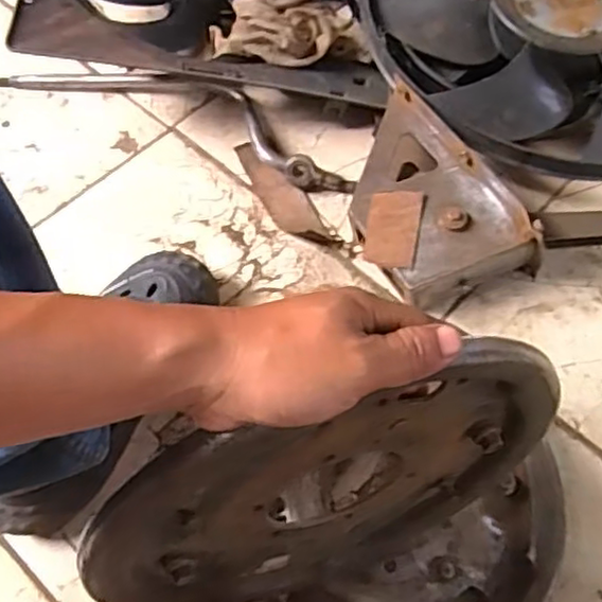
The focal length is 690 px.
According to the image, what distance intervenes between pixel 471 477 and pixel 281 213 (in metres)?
0.376

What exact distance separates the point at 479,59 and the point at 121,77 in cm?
42.7

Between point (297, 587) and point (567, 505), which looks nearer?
point (297, 587)

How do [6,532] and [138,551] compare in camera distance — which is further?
[6,532]

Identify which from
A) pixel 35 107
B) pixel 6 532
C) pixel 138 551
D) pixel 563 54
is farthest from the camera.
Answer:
pixel 35 107

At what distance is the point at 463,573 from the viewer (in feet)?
1.832

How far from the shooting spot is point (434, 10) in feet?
2.453

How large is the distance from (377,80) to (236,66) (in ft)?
0.536

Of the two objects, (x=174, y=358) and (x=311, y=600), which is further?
(x=311, y=600)

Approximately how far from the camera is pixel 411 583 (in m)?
0.555

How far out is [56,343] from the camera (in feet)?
0.876

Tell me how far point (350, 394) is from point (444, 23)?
58.8 centimetres

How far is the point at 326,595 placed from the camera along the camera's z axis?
0.564 meters

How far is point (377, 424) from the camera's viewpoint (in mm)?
387

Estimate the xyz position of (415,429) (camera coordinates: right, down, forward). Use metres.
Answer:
(0.068, 0.076, 0.409)

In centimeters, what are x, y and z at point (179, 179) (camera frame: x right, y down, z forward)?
(-13.8, -13.9, 79.0)

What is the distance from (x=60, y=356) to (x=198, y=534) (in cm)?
19.2

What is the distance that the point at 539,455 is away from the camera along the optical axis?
0.587 m

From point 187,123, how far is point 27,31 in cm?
19.2

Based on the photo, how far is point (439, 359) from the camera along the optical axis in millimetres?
318

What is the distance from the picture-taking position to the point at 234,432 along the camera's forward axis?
0.318 metres

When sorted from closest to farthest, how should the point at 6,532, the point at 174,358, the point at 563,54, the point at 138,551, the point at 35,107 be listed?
1. the point at 174,358
2. the point at 138,551
3. the point at 6,532
4. the point at 563,54
5. the point at 35,107

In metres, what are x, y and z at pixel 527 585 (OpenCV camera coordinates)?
(0.177, 0.221, 0.542)
